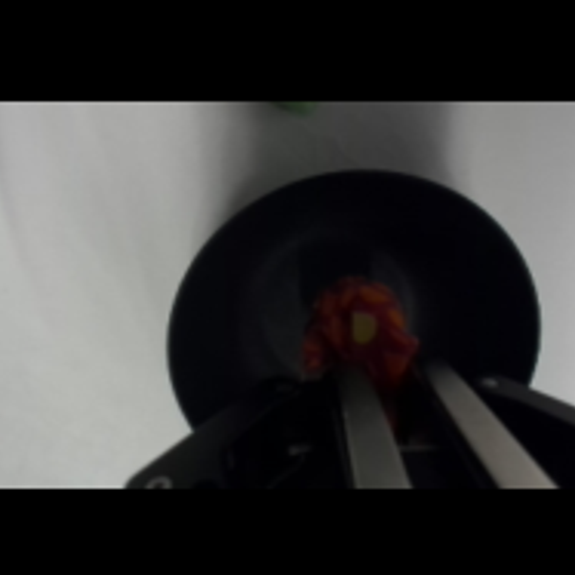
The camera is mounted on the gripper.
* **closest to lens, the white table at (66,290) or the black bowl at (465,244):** The black bowl
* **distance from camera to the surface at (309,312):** 0.23 m
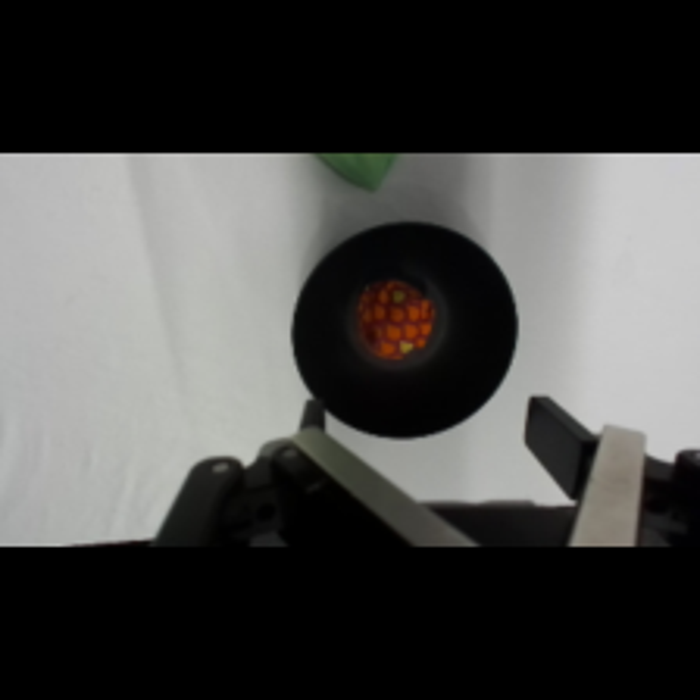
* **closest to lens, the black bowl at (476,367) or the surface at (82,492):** The black bowl at (476,367)
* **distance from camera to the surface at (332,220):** 0.33 m
